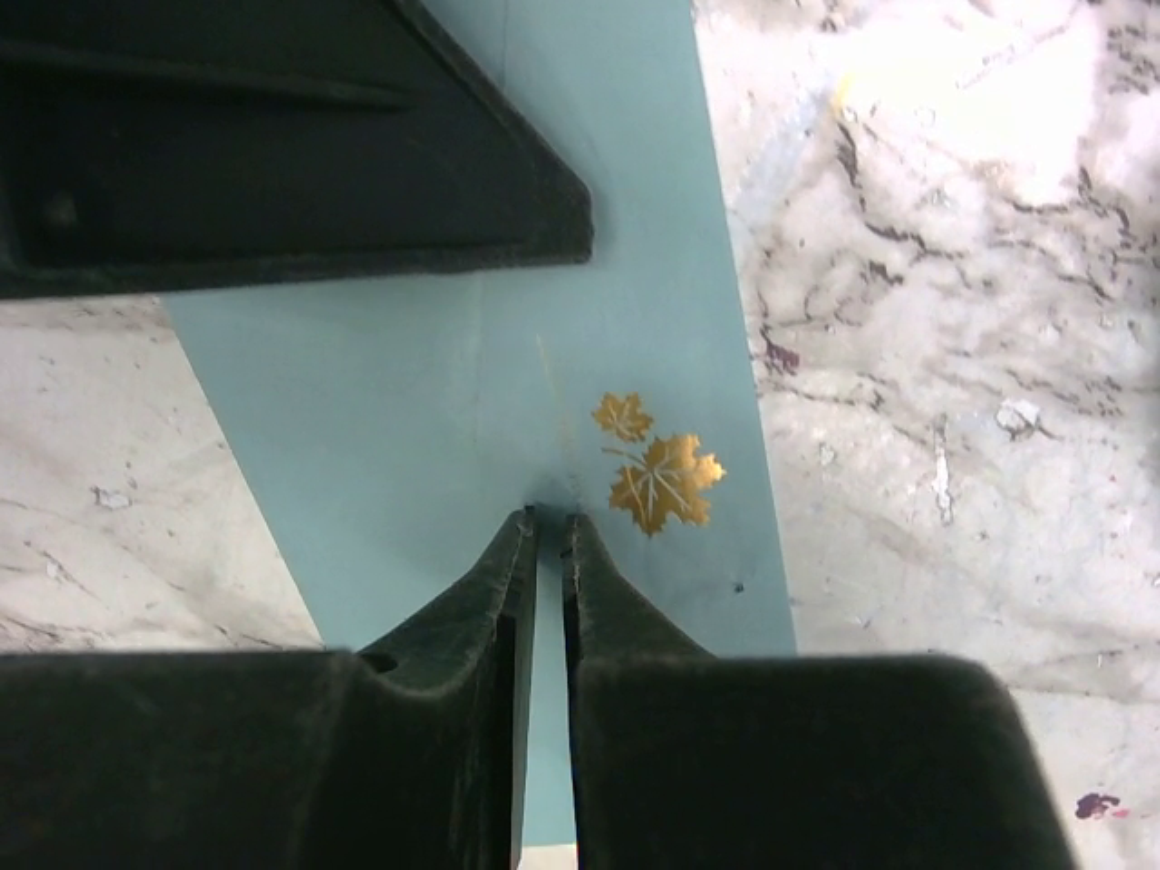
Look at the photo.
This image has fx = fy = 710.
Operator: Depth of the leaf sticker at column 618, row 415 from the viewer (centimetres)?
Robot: Around 13.9 cm.
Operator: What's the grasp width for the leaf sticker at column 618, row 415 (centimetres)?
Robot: About 1.1 cm.
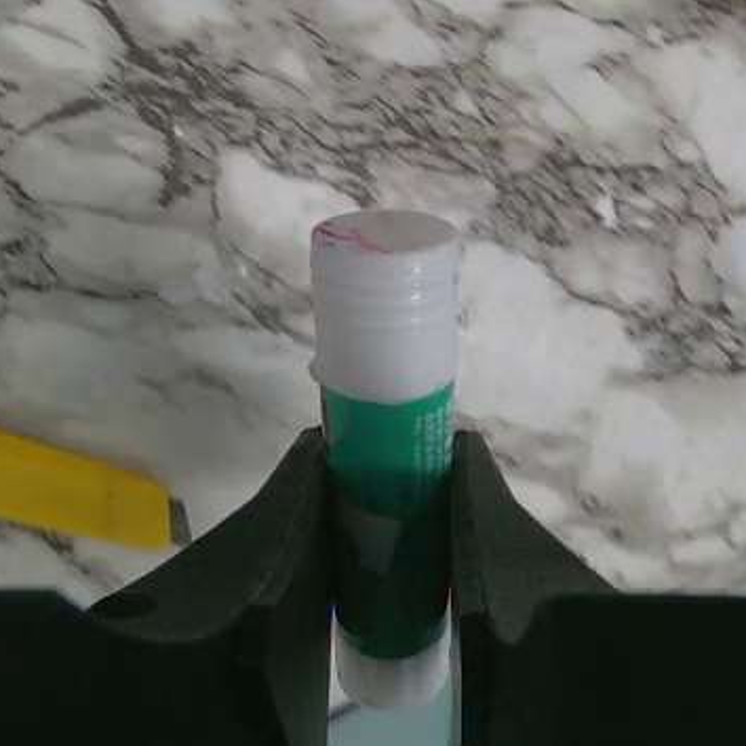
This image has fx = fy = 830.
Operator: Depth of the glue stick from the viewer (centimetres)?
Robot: Around 10.5 cm.
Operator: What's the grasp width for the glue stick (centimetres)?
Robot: About 1.8 cm.
